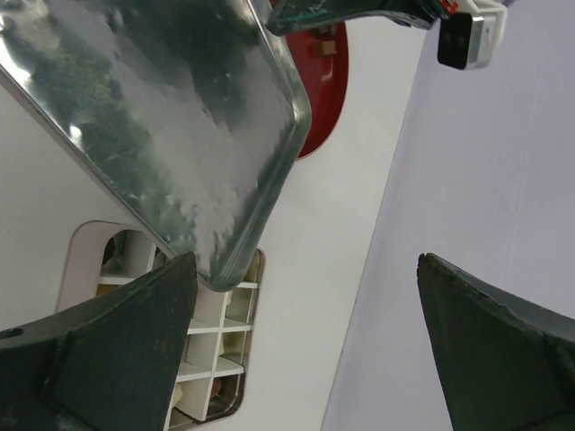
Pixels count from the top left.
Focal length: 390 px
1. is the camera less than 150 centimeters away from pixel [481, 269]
yes
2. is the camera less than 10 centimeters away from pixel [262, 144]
no
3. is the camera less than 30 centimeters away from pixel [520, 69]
no
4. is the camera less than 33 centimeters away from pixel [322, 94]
no
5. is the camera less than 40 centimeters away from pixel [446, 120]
no
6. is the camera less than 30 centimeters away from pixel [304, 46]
no
